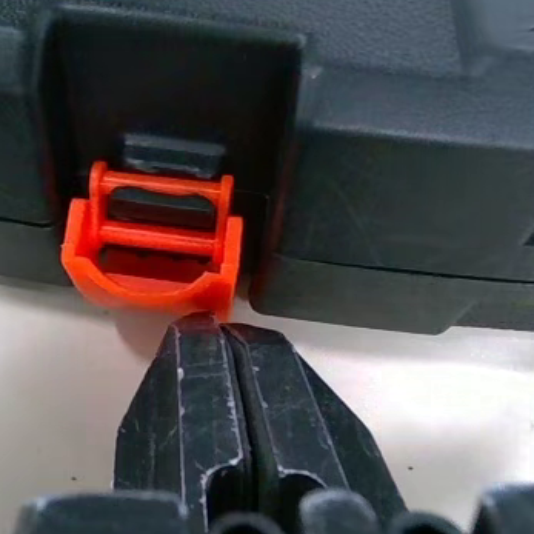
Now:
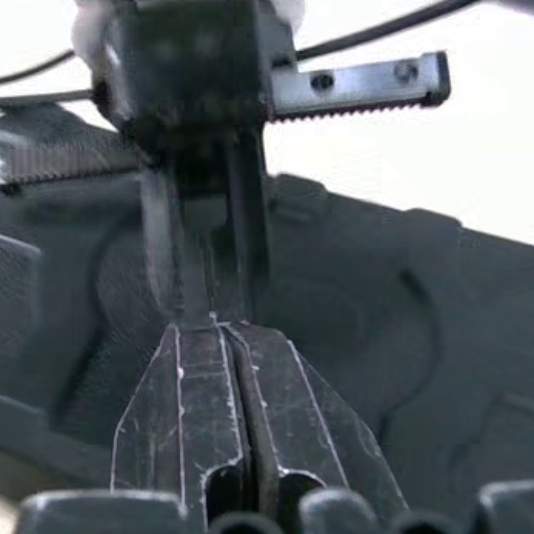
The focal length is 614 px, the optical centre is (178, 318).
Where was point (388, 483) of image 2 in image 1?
on the gripper
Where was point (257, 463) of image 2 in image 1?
on the gripper
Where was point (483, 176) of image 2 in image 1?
out of view
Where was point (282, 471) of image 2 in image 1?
on the gripper
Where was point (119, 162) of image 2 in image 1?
out of view
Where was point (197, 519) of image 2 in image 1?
on the gripper
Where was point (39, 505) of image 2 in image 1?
on the gripper
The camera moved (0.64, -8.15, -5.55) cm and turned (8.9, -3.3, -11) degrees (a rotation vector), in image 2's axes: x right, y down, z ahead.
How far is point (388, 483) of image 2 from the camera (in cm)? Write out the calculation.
In image 1: it moves with the camera, so can't triangulate
Estimated depth ≈ 6.1 cm
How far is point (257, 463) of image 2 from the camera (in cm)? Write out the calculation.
In image 1: it moves with the camera, so can't triangulate
Estimated depth ≈ 6.5 cm
